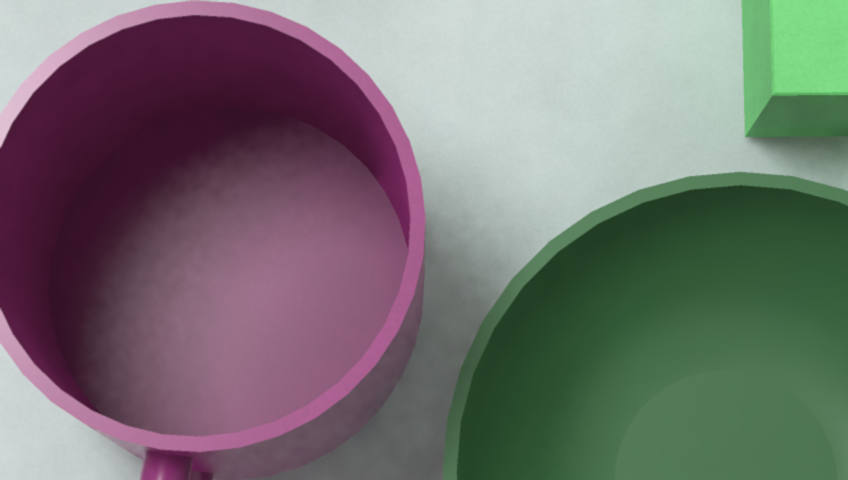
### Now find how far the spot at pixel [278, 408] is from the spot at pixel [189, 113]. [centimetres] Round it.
roughly 7cm

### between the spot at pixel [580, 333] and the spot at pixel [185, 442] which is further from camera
the spot at pixel [580, 333]

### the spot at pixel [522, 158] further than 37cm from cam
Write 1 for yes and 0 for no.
1

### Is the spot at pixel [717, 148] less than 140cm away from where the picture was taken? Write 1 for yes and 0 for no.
1

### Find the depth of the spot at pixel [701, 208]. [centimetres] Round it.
roughly 60cm

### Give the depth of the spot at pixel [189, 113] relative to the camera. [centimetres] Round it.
roughly 63cm

